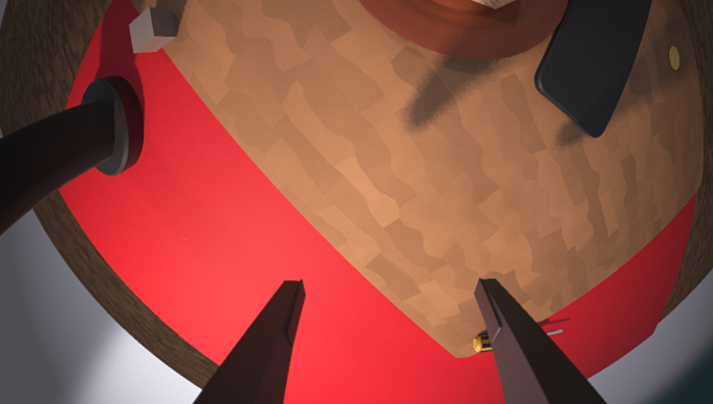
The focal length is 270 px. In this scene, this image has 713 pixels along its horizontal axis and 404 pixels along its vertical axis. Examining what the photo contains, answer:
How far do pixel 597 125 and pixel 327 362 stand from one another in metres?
0.371

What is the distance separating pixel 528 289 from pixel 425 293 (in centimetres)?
10.6

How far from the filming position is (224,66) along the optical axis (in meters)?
0.146

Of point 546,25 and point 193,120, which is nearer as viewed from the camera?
point 546,25

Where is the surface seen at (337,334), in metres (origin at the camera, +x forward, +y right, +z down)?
(0.260, -0.022, 0.141)

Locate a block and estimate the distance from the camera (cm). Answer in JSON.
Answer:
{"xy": [152, 30], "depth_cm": 11.2}

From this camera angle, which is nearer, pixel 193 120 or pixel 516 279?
pixel 193 120

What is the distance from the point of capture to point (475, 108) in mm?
146

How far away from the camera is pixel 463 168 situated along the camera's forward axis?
164 mm

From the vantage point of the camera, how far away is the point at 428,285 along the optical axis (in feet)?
0.702

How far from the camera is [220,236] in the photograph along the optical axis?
212 mm

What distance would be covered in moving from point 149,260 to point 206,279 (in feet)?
0.284

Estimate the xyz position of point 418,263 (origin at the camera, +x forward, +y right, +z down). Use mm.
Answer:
(204, 49, 49)

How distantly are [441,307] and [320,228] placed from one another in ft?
0.441

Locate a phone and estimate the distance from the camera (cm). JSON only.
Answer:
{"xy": [594, 48], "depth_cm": 10.5}

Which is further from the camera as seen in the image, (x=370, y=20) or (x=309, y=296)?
(x=309, y=296)

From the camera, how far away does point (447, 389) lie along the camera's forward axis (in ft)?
1.055

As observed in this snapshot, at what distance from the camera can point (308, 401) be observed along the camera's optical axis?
378mm

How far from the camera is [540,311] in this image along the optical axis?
22.6 centimetres
